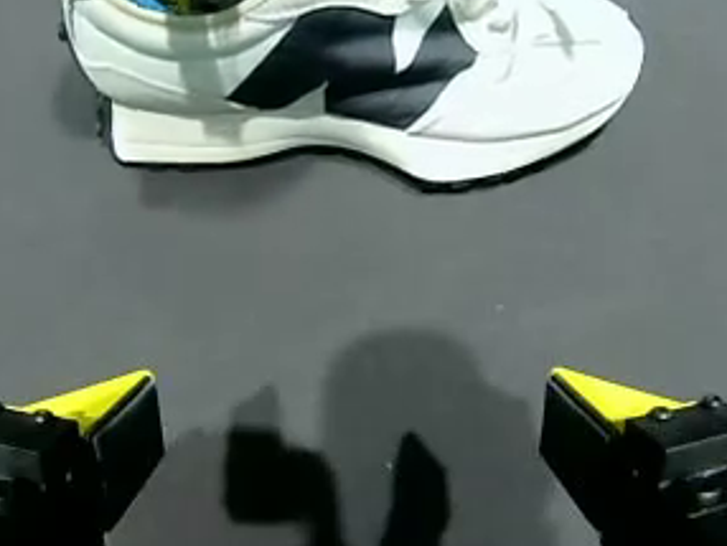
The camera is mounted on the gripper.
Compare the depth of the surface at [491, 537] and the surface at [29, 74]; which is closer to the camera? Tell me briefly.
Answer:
The surface at [491, 537] sits closer.
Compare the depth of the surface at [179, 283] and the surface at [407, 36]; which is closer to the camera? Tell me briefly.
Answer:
The surface at [407, 36] sits closer.
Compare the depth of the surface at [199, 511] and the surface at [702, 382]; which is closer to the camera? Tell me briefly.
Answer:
The surface at [199, 511] sits closer.
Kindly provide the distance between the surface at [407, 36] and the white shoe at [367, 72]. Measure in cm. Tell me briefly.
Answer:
The distance is about 2.2cm.
